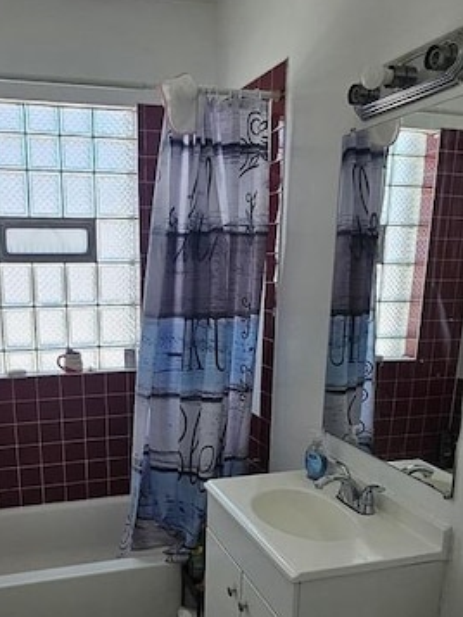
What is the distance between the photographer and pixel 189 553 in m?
2.33

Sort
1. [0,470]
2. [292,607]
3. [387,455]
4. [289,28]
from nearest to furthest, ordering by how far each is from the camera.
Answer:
[292,607] < [387,455] < [289,28] < [0,470]

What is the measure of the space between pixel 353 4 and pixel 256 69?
0.65 m

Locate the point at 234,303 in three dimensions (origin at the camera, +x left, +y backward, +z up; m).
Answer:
(0.00, -2.42, 0.00)

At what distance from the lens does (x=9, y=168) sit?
9.06 ft

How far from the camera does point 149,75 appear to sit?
2.79 m

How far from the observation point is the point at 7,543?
2680 millimetres

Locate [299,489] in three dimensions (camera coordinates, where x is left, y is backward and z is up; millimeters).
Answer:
(-216, -1928, -602)

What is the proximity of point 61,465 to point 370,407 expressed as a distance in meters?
1.70

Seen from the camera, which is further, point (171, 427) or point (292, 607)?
point (171, 427)

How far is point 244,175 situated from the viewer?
7.88 feet

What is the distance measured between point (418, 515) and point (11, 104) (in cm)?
240

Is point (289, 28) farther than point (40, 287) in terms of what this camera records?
No

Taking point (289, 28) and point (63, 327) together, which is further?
point (63, 327)

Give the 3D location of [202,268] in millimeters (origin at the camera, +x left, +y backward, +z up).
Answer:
(124, -2389, 136)

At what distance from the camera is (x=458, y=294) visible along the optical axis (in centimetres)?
155

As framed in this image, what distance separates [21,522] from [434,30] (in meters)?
2.51

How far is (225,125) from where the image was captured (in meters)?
2.37

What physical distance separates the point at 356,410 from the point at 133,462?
996 mm

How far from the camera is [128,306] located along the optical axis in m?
3.04

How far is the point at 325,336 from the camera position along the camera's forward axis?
2073 millimetres

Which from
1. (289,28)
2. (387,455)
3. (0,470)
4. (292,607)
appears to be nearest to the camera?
(292,607)

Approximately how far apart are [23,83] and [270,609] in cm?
222
